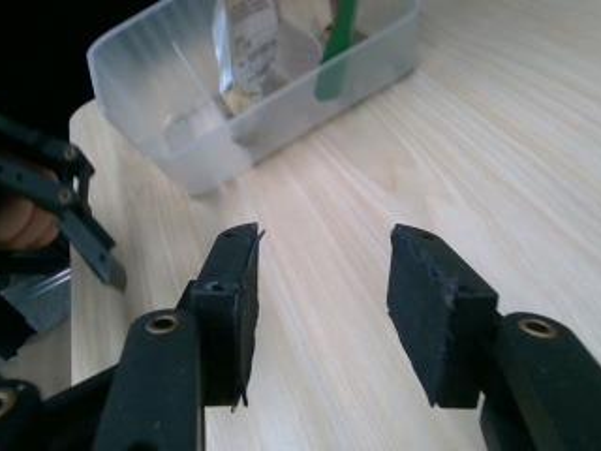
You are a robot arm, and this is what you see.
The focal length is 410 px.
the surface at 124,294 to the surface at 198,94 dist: 20.7 cm
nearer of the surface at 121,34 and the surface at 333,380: the surface at 333,380
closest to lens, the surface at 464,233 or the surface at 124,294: the surface at 464,233
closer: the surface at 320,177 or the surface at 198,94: the surface at 320,177
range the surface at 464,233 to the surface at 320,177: 10.6 cm
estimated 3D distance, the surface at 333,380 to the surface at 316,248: 8.1 cm
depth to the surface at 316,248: 25.5 cm
